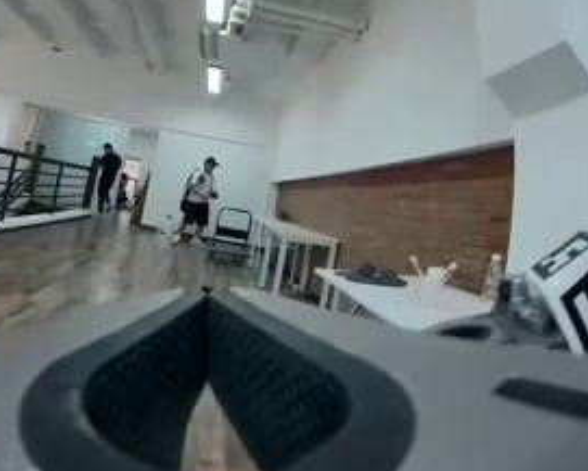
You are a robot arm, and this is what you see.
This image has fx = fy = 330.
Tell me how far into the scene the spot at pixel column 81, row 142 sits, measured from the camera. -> Approximately 5.264 m.
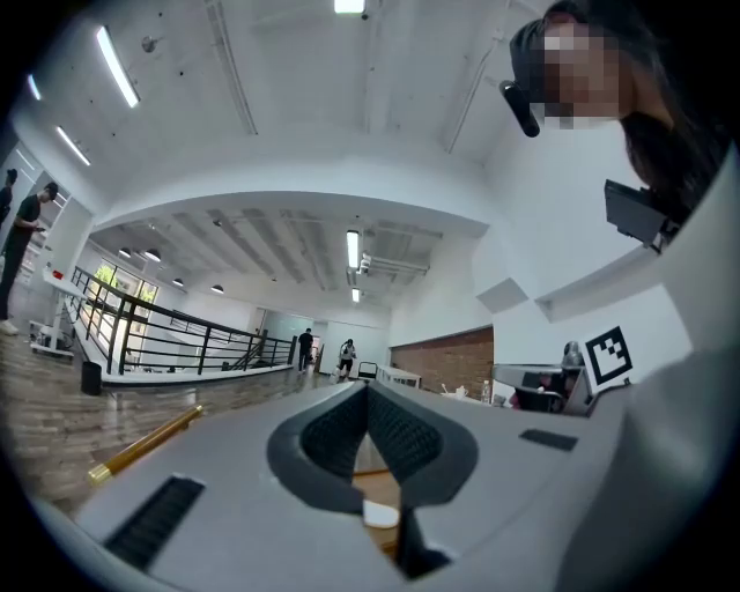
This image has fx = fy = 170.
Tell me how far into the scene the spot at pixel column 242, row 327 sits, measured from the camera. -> Approximately 5.681 m.
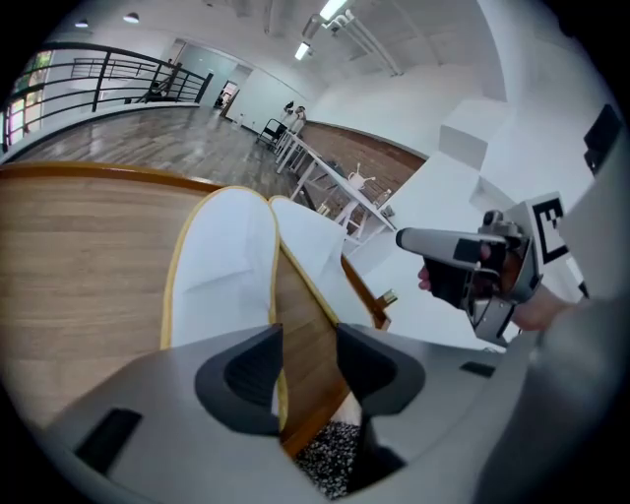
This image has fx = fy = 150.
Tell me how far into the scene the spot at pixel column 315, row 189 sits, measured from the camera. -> Approximately 2.489 m.
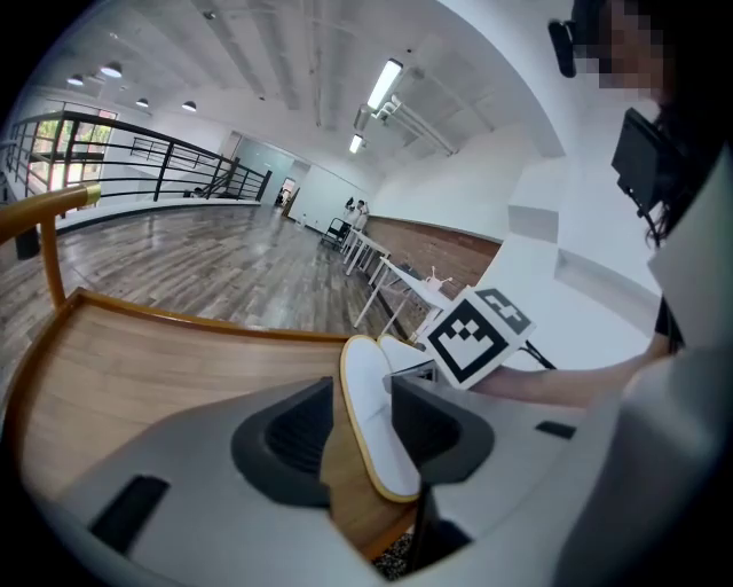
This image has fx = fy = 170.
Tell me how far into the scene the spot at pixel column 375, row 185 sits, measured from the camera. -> Approximately 4.971 m.
